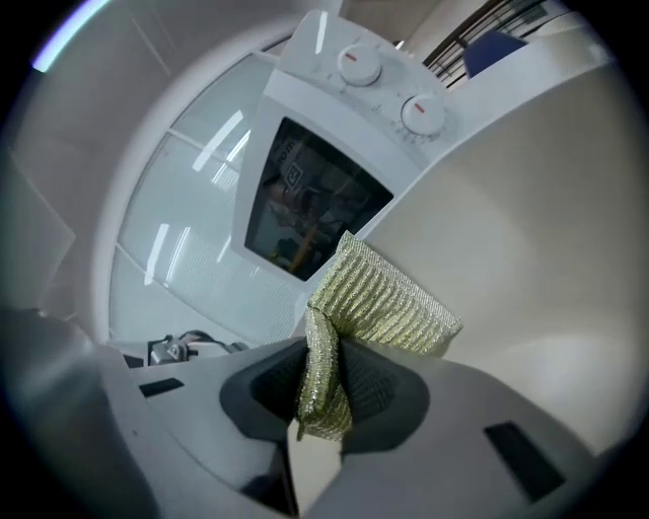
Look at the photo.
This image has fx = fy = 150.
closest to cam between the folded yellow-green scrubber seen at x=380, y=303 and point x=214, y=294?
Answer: the folded yellow-green scrubber seen at x=380, y=303
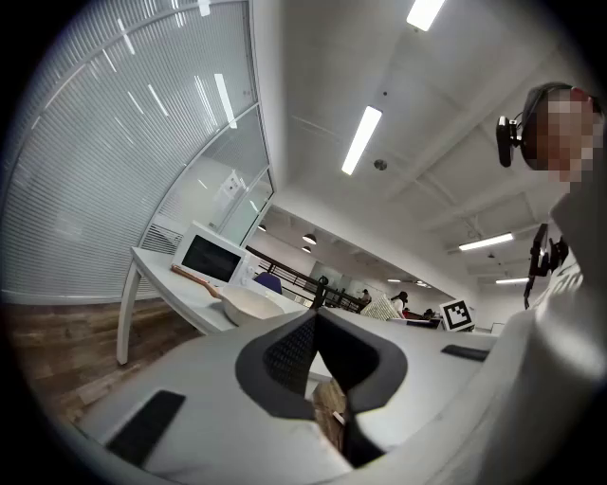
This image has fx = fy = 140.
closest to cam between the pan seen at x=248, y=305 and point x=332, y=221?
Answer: the pan seen at x=248, y=305
